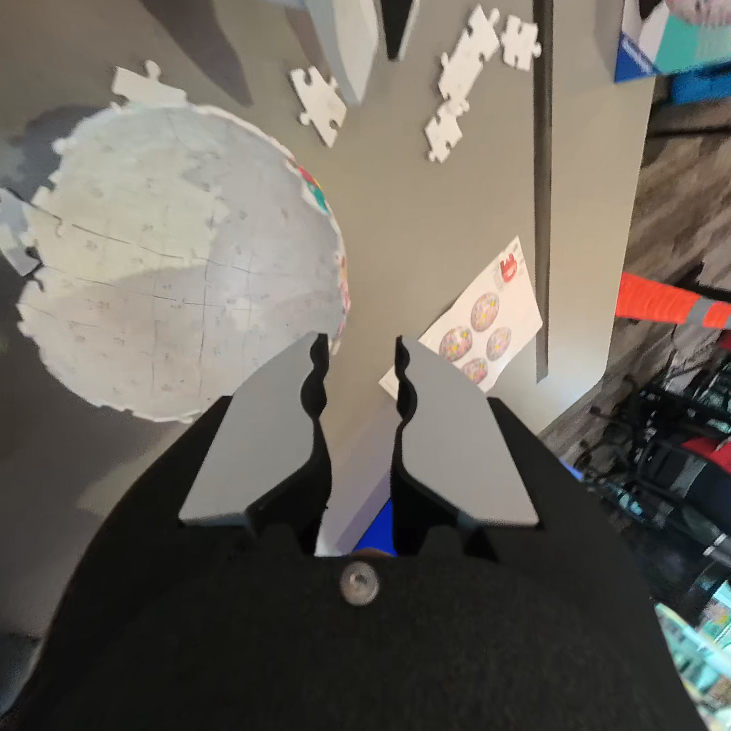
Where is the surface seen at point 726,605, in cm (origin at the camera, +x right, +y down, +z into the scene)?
(390.2, 259.8, 348.5)

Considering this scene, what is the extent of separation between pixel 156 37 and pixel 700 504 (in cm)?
322.1

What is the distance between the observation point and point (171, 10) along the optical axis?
149 mm

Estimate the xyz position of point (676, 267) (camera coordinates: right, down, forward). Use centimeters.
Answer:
(207.3, -65.7, 212.9)

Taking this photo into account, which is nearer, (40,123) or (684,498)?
(40,123)

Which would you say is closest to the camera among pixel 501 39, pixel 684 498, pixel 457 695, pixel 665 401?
pixel 457 695

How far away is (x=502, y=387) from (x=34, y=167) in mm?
471

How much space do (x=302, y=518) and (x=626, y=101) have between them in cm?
48.3

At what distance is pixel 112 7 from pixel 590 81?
1.200 ft

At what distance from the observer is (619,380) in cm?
250.7

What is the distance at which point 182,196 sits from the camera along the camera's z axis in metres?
0.153

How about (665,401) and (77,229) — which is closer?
(77,229)

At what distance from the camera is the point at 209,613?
0.045 metres

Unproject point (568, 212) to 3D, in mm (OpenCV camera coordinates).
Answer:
(224, -170, 352)

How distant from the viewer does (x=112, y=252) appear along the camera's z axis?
149 millimetres

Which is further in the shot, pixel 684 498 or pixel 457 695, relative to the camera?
pixel 684 498

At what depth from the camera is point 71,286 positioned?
0.137 meters

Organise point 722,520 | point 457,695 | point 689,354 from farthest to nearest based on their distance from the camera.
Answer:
point 689,354, point 722,520, point 457,695

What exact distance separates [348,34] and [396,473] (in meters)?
0.149

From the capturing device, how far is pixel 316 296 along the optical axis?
0.167 m

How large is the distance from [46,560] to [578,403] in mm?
2736

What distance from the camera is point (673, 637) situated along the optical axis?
162.88 inches

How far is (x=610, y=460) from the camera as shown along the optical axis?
3229mm
